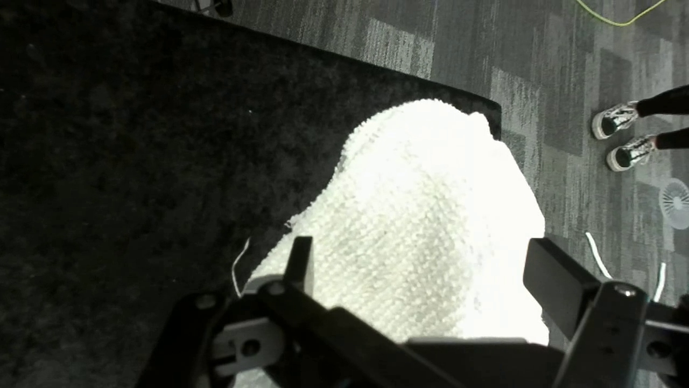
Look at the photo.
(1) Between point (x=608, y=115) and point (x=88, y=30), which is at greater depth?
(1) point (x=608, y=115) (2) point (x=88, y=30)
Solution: 1
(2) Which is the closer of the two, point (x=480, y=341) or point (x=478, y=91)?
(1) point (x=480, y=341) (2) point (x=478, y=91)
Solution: 1
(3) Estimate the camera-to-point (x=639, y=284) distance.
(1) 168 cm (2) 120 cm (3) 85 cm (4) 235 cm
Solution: 1
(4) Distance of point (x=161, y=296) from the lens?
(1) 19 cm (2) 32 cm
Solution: 1
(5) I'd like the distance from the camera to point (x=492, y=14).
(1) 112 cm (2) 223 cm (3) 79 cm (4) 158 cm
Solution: 4
